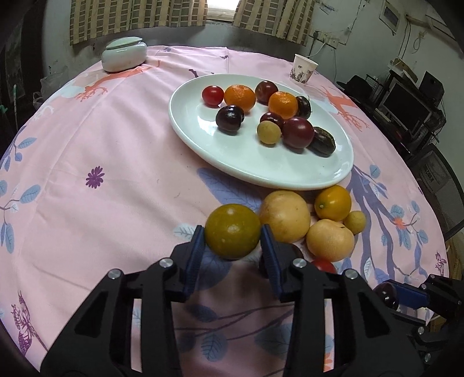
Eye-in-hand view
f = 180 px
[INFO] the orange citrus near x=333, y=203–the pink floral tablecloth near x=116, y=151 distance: 23 centimeters
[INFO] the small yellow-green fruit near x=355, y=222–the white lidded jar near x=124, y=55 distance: 57 centimeters
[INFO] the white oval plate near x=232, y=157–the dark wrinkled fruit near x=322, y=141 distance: 12 centimeters
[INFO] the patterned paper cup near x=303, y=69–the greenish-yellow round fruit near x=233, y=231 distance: 48 centimeters
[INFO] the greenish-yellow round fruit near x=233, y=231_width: 4 centimeters
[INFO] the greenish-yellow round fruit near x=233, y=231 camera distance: 11 centimeters
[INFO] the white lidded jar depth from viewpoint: 30 centimeters
